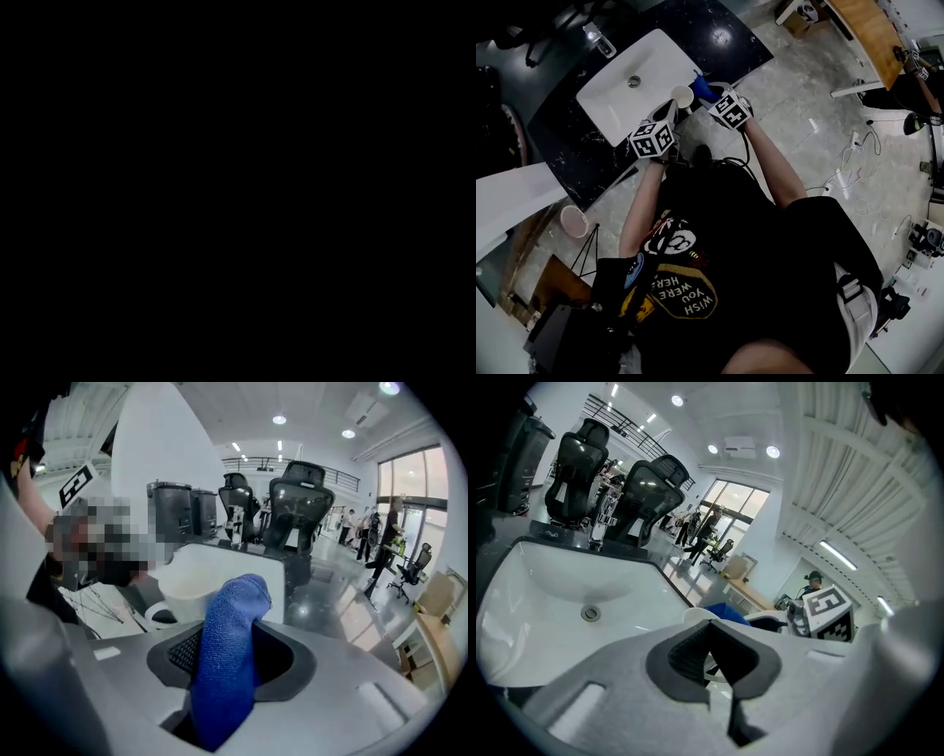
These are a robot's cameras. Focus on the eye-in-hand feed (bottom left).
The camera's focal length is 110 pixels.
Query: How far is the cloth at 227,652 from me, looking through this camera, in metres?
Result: About 0.071 m from the camera.
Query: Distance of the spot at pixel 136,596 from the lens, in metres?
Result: Its depth is about 0.178 m.
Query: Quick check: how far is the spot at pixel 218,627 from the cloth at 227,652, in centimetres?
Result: It's about 2.0 cm.
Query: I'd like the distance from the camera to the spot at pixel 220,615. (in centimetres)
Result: Close to 8.5 cm.
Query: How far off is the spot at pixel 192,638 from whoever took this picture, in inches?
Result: Estimated at 2.9 in.
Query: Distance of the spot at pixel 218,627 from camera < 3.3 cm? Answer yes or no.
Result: no
